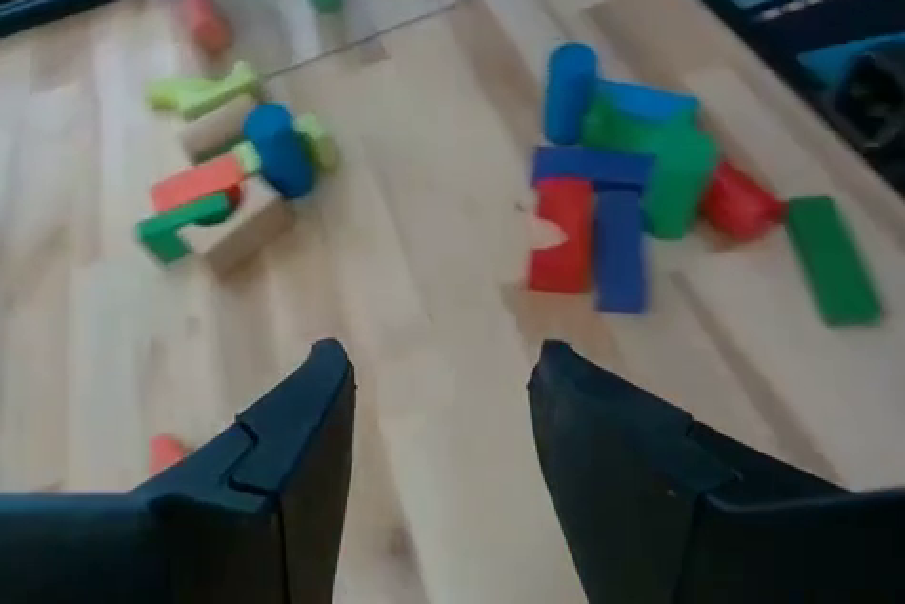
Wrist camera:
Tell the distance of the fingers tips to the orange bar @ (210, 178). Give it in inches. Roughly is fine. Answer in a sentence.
The distance separating the orange bar @ (210, 178) from the fingertips is 13 inches.
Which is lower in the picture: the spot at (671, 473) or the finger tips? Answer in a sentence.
In the picture, the spot at (671, 473) appears lower than the finger tips.
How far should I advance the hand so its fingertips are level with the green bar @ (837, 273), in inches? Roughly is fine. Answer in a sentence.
Ignoring sideways offset, the green bar @ (837, 273) is ahead of the fingertips along the gripper's axis by 8 inches.
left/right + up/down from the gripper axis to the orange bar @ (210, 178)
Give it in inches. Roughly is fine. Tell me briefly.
The gripper should go 5 inches left and 1 inch down.
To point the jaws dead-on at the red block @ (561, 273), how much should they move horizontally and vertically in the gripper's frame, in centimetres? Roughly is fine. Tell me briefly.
Go 8 centimetres right and 6 centimetres down.
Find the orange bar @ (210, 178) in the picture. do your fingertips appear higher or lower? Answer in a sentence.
The fingertips are lower in the picture.
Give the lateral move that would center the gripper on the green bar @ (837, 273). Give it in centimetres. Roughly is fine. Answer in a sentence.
To line the gripper up with the green bar @ (837, 273), it needs to move 22 centimetres right.
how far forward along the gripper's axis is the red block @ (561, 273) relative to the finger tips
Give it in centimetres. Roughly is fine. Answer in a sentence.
Depth-wise, along the approach, the red block @ (561, 273) lies in front of the fingers by 21 centimetres.
